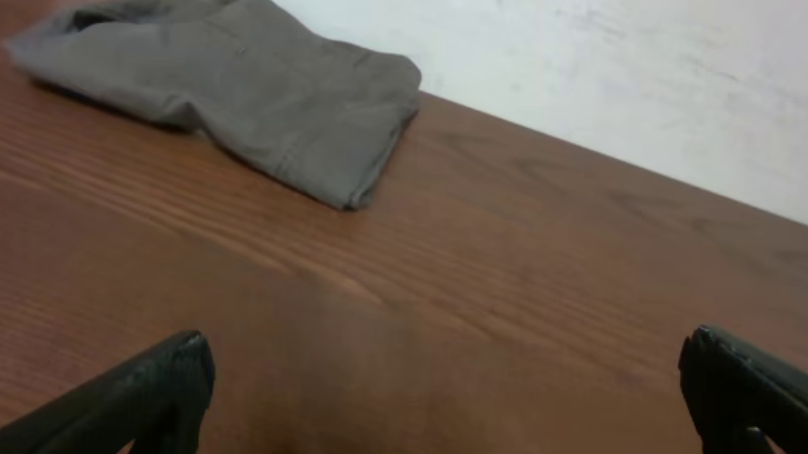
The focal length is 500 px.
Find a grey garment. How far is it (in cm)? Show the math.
Location: (210, 63)
Opposite edges: (81, 7), (395, 143)
Size in the image = √((395 - 81)² + (143 - 7)²) = 342 px
Real size ≈ 30.8 cm
Depth = focal length × real size / size in the image = 500 × 30.8 / 342 = 45.0 cm
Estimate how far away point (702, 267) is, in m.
0.47
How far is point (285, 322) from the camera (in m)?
0.28
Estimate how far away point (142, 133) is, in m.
0.39
